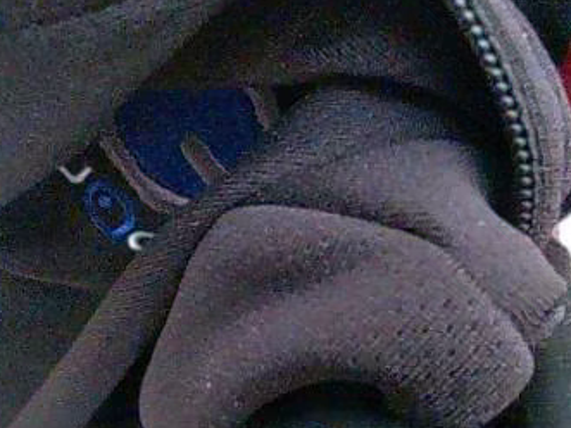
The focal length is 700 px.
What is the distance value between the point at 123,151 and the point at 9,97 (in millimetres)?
31

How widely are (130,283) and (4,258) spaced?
0.065 m

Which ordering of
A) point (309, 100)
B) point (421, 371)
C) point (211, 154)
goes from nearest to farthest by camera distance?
point (421, 371), point (309, 100), point (211, 154)

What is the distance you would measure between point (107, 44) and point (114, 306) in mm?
31

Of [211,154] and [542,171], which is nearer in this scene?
[542,171]

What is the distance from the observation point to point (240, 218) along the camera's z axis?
65 mm

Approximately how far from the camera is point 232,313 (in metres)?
0.063

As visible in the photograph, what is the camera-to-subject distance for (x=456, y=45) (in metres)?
0.070

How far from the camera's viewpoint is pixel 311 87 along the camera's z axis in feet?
0.255

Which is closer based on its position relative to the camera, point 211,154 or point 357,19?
point 357,19

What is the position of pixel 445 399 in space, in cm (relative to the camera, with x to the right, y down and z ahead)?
(1.3, 1.5, 5.5)

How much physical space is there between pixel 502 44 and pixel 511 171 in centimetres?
1.2

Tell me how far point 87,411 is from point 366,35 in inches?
2.73

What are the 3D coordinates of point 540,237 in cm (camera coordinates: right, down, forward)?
(2.6, 0.2, 7.0)

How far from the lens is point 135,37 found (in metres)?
0.075

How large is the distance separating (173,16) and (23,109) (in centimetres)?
2.6

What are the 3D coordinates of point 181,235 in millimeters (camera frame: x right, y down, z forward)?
(-11, 2, 74)

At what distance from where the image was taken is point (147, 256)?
0.260ft

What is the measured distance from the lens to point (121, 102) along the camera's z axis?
8.8 cm

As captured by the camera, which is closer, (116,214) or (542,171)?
(542,171)

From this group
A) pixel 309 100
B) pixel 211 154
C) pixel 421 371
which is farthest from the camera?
pixel 211 154

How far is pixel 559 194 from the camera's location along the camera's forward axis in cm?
7.2

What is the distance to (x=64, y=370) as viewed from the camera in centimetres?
10.4
